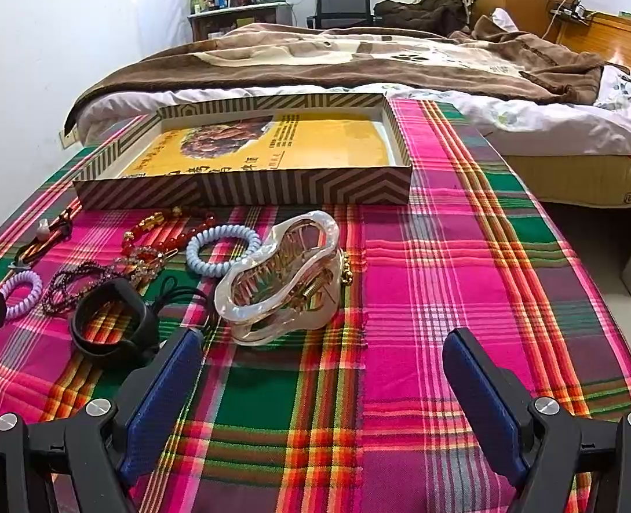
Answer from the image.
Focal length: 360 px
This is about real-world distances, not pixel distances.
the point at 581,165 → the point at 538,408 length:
930 mm
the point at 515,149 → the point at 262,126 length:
605 mm
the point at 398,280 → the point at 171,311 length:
146 mm
